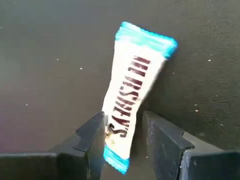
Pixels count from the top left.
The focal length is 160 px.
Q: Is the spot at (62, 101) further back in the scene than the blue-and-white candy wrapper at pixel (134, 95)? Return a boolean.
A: true
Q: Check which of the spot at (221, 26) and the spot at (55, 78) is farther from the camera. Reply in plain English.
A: The more distant is the spot at (55, 78).
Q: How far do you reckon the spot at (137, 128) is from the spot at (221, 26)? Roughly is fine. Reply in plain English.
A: My estimate is 3 inches.
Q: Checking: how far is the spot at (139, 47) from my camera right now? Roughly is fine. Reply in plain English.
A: The spot at (139, 47) sits about 4 inches away.
